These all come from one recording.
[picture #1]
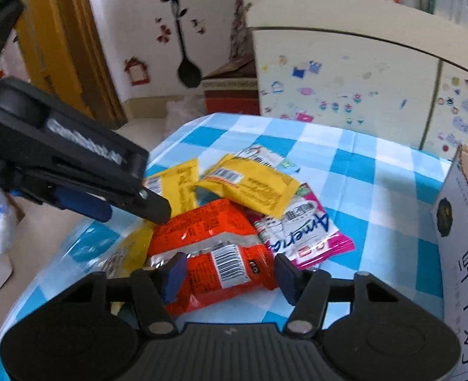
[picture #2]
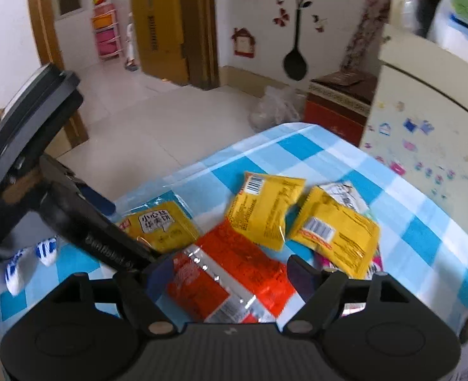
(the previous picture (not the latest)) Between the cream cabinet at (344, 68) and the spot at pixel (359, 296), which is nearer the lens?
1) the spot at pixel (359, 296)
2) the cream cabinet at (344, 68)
1)
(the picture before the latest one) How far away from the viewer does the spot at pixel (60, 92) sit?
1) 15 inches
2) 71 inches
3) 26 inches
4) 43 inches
4)
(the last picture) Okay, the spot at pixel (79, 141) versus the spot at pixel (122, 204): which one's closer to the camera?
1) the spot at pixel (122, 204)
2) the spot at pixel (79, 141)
1)
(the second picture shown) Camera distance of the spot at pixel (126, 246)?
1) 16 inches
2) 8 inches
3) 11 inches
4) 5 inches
4)
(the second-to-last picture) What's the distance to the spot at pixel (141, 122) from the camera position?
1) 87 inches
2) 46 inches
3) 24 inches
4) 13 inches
2)
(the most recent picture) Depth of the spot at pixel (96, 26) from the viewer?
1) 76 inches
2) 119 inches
1)
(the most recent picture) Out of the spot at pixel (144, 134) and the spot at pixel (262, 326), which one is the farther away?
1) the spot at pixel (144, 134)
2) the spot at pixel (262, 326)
1)
